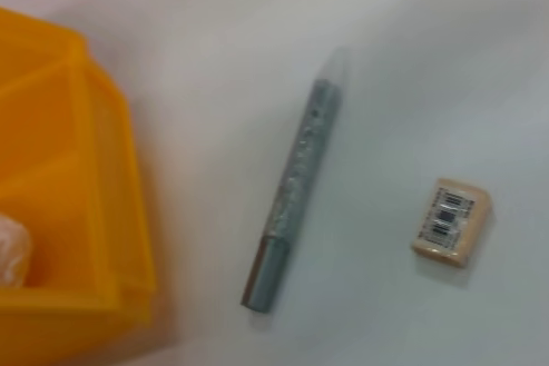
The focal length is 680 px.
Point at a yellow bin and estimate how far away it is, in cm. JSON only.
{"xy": [43, 147], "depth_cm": 36.1}
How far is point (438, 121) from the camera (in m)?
0.309
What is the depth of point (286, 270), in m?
0.312
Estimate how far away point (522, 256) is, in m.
0.276
